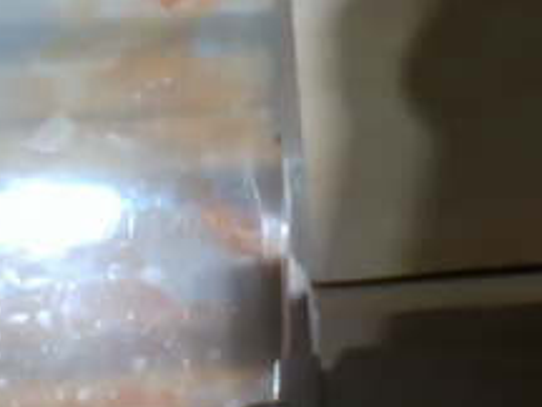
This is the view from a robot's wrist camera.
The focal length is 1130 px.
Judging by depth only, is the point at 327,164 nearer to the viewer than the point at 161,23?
Yes
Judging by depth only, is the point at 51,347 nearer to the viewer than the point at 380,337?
No
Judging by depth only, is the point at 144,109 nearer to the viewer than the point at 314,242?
No
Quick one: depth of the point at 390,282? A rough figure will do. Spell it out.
Twenty-two centimetres
